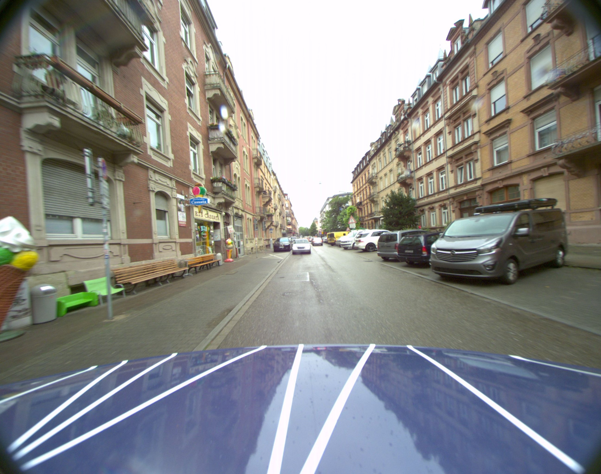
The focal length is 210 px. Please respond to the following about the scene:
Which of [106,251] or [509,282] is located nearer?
[509,282]

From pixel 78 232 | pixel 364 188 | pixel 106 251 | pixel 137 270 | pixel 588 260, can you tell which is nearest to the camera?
pixel 78 232

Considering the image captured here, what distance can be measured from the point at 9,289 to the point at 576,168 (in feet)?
66.8

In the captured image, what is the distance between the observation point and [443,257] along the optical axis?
6.22 meters

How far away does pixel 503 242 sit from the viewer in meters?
5.50

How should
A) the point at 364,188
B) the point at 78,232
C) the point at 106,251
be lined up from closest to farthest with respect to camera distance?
the point at 78,232
the point at 106,251
the point at 364,188

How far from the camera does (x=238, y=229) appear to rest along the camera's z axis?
19.2 meters

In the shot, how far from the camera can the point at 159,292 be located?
6.98m

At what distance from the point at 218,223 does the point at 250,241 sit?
7954 mm

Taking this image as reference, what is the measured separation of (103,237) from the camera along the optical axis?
639 centimetres

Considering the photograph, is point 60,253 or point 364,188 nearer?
point 60,253

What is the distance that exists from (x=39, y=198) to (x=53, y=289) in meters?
2.09

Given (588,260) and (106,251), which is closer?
(106,251)

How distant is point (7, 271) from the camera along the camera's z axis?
3414mm

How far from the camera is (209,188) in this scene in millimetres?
13214

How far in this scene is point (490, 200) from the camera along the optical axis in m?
16.2

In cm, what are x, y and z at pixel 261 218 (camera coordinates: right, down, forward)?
(-536, -273, 2791)

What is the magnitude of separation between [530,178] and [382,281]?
13.7m

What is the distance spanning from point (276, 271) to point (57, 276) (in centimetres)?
737

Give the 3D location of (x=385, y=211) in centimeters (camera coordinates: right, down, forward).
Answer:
(1014, -342, 2559)

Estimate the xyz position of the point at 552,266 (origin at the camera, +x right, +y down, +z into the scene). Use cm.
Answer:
(794, 86, 668)

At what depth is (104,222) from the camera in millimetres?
6332

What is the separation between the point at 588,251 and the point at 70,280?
18.4 metres
